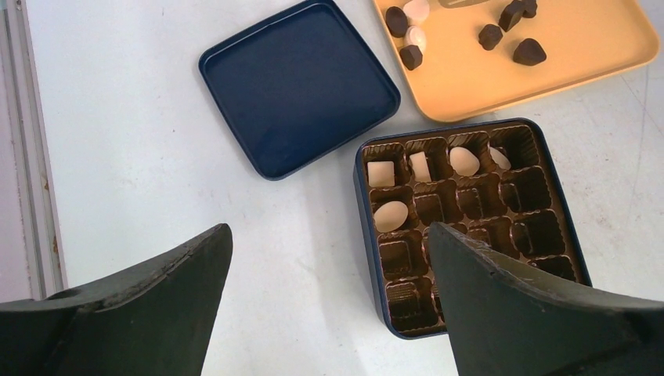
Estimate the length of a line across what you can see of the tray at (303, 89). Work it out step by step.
True span: about 19.2 cm
Opposite edges: (228, 123), (366, 45)
Span in the image = sqrt((366 - 228)^2 + (123 - 45)^2) = 159 px
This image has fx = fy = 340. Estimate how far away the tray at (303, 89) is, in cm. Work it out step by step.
Distance from the camera = focal length * true span / span in the image = 340 * 19.2 / 159 = 41.1 cm
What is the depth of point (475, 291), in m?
0.099
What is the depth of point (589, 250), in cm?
35.4
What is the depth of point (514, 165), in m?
0.363
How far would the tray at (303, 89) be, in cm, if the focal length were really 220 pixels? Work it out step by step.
Distance from the camera = focal length * true span / span in the image = 220 * 19.2 / 159 = 26.6 cm
